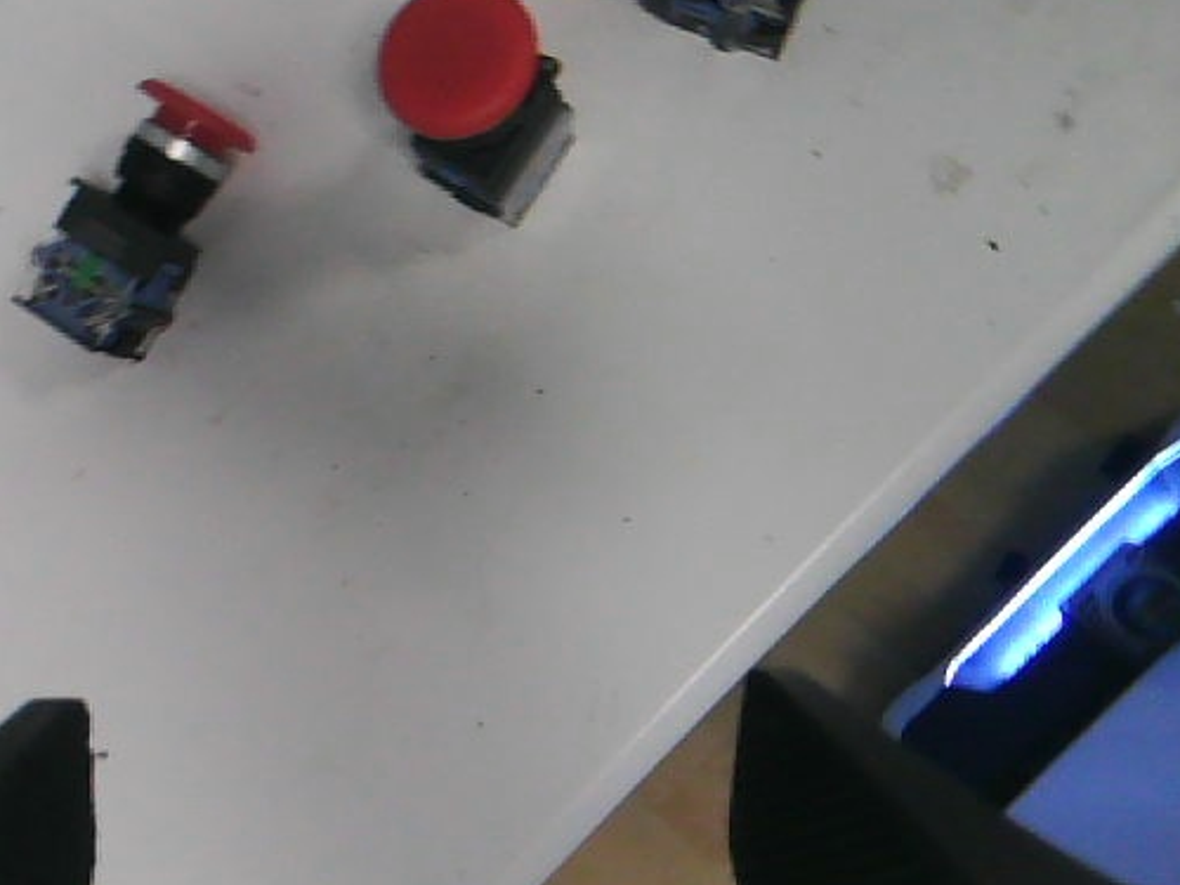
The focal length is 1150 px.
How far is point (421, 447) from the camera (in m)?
0.326
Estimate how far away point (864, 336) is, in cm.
30.4
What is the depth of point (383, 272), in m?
0.333
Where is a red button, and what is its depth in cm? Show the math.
Pixel: (461, 43)
Opposite edges: (381, 60), (536, 60)
Apparent size = 536 − 381 = 155 px
Physical size ≈ 3.6 cm
Depth = focal length × physical size ÷ apparent size = 1150 × 3.6 ÷ 155 = 26.7 cm
